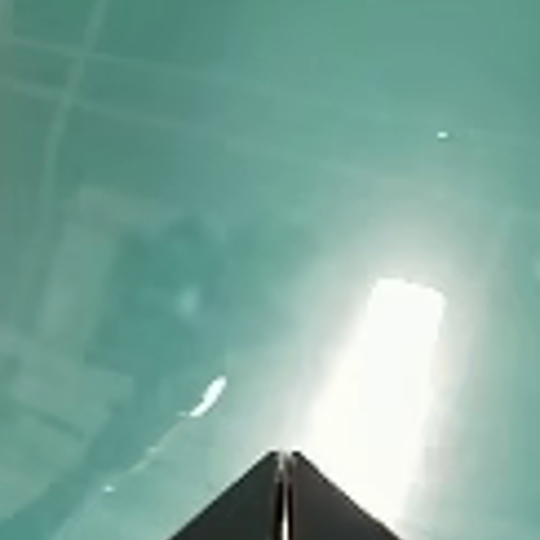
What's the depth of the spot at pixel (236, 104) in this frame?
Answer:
433 mm.
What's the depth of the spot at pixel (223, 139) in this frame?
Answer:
430 mm.
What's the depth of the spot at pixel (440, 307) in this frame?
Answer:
392 mm.
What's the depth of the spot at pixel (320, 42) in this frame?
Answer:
429 mm.
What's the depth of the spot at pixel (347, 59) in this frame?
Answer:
424 mm.
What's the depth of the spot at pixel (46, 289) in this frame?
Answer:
437 mm.
